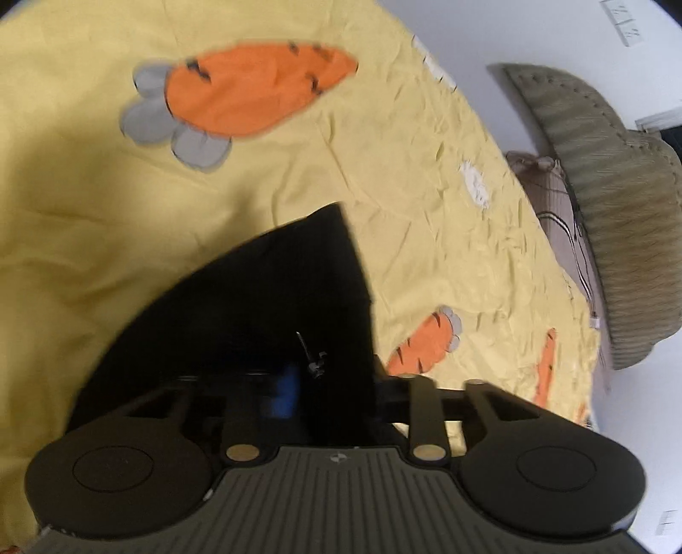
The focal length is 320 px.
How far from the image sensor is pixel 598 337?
850 mm

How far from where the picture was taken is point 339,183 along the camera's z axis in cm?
23.4

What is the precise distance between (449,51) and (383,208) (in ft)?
3.332

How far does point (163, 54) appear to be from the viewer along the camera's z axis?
0.156 m

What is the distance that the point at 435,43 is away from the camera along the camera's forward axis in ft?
2.748

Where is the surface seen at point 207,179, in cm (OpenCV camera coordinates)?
(-7.8, -6.5, 17.4)

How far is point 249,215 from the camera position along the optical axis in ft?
0.617

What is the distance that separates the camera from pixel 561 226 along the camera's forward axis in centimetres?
79.3

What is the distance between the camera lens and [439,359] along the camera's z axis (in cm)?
27.7

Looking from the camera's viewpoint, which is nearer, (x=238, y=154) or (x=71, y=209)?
(x=71, y=209)

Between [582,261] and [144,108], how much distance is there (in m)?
1.267

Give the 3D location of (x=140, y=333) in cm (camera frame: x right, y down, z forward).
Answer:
(-9.8, 2.3, 13.5)

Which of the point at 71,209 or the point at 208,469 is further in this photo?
the point at 71,209

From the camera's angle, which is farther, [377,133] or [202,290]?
[377,133]

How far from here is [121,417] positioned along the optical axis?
0.063 meters

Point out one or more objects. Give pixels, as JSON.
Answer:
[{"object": "pants", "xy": [273, 307]}]

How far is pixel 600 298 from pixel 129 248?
1.851 m

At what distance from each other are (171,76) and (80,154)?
84 millimetres
